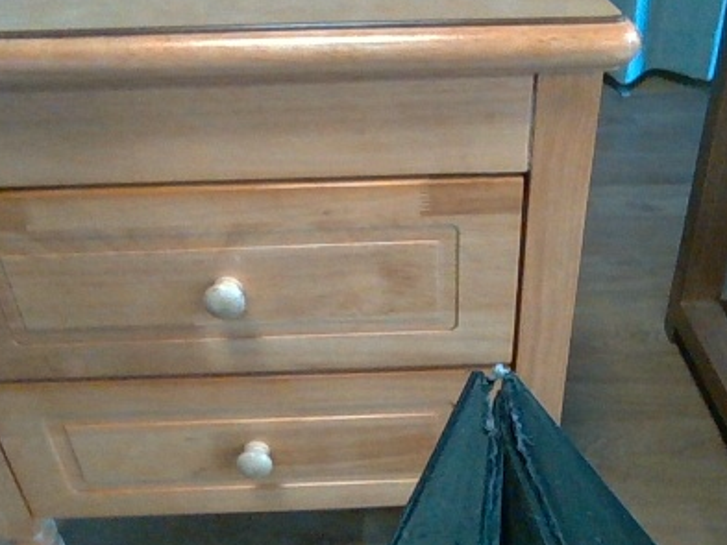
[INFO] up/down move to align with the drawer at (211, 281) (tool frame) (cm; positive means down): 19.4
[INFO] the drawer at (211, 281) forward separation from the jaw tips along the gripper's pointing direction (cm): 30.8
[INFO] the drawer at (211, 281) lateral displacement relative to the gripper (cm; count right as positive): -13.8
